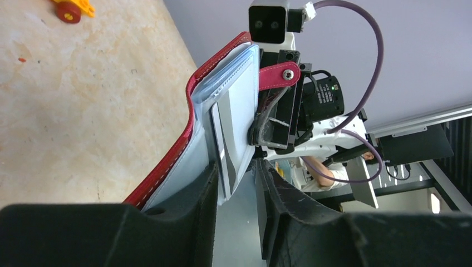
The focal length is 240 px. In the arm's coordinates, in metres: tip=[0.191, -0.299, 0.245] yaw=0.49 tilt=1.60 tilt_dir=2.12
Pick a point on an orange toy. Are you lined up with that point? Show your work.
Orange toy: pixel (71, 16)
Spot straight below the gripper: (19, 230)
Gap right in the picture ≈ -0.102 m (measured in the arm's xy plane; from this camera angle, the point appears right of the landing spot)
Gap up in the picture ≈ 0.251 m
Picture right, in the arm's axes = (cos(yaw), sin(yaw)) = (cos(0.49), sin(0.49)) = (0.882, 0.471)
Picture up, in the arm's axes = (-sin(yaw), cos(yaw)) = (-0.471, 0.882)
Move = gap right × picture right + gap up × picture up = -0.102 × (0.882, 0.471) + 0.251 × (-0.471, 0.882) = (-0.208, 0.173) m
New position = tip + move = (0.191, -0.299) + (-0.208, 0.173) = (-0.017, -0.126) m
Length of the move = √((-0.208)² + 0.173²) = 0.271 m
Lined up (within 0.02 m)? 0.271 ≥ 0.02, so no
